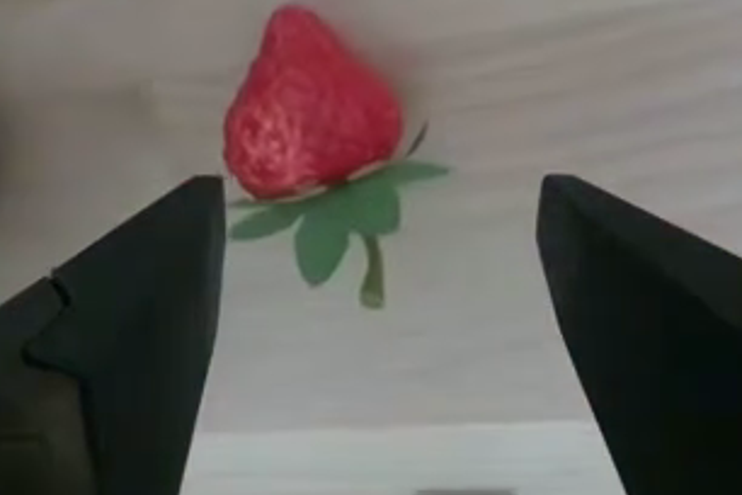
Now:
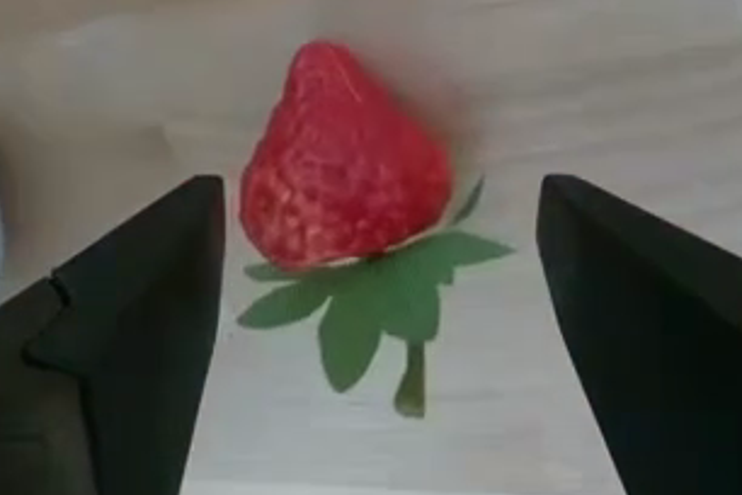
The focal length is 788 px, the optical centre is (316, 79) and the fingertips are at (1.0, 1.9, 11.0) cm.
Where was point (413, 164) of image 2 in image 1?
[373, 104]
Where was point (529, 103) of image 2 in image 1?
[466, 59]
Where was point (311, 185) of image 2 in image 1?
[291, 115]
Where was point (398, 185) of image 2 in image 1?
[361, 120]
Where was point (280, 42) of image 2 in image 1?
[254, 6]
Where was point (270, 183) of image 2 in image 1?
[255, 114]
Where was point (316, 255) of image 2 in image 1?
[294, 174]
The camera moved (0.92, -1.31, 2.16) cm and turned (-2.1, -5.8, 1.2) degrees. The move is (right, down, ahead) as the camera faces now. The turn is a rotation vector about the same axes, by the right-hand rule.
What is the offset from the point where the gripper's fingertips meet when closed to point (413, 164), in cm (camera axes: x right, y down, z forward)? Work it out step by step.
Match in image 1: (373, 104)
Lens distortion: small
Without the rotation = (373, 104) rotated by (2.1, 5.8, -1.2) degrees = (454, 73)
Shift in y = 73 − 164 = -91 px
Pixels from centre = 73 − 79 = -6 px
Depth = (focal length × move down − pixels from centre × move ahead) / shift = (788 × (-1.31) − (-6) × 2.16) / (-91) = (-1032.28 − (-12.96)) / (-91) = -1019.32 / (-91) = 11.2 cm
Right of the camera = (x − centre x) × depth / focal length = (413 − 316) × 11.2 / 788 = 1.4 cm
Down from the camera = (y − centre y) × depth / focal length = (164 − 79) × 11.2 / 788 = 1.2 cm
From the fingertips = (right, down, depth) − fingertips = (1.4, 1.2, 11.2) − (1.0, 1.9, 11.0) = (0.4, -0.7, 0.2) cm
If I closed now, would that point be between the fingertips? yes
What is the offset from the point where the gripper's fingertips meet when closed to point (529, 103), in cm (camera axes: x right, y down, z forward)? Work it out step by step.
Match in image 1: (466, 59)
Lens distortion: small
Without the rotation = (466, 59) rotated by (2.1, 5.8, -1.2) degrees = (550, 25)
Shift in y = 25 − 103 = -78 px
Pixels from centre = 25 − 79 = -54 px
Depth = (focal length × move down − pixels from centre × move ahead) / shift = (788 × (-1.31) − (-54) × 2.16) / (-78) = (-1032.28 − (-116.64)) / (-78) = -915.64 / (-78) = 11.7 cm
Right of the camera = (x − centre x) × depth / focal length = (529 − 316) × 11.7 / 788 = 3.2 cm
Down from the camera = (y − centre y) × depth / focal length = (103 − 79) × 11.7 / 788 = 0.4 cm
From the fingertips = (right, down, depth) − fingertips = (3.2, 0.4, 11.7) − (1.0, 1.9, 11.0) = (2.2, -1.5, 0.7) cm
If I closed now, would that point be between the fingertips? maybe
